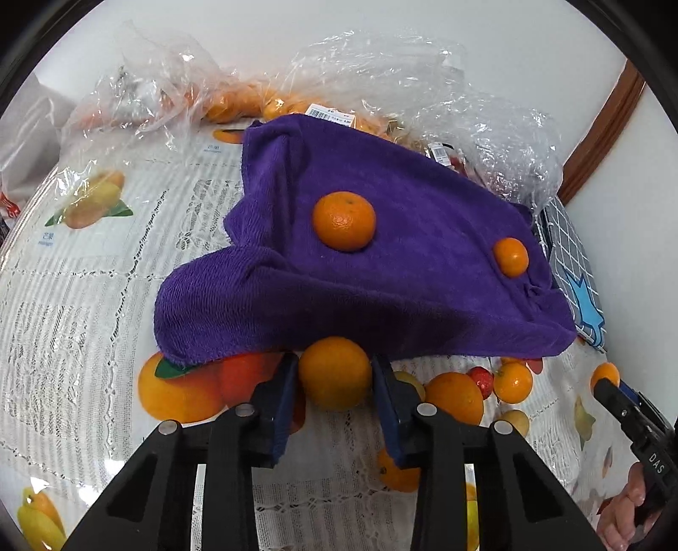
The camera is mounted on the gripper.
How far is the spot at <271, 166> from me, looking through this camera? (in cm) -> ~15.1 cm
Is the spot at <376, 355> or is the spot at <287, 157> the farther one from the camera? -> the spot at <287, 157>
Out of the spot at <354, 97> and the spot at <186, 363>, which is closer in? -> the spot at <186, 363>
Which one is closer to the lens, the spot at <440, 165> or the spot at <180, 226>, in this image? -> the spot at <180, 226>
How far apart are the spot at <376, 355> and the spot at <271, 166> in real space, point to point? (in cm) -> ~13.0 cm
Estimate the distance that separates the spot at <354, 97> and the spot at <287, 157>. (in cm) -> ~18.9 cm
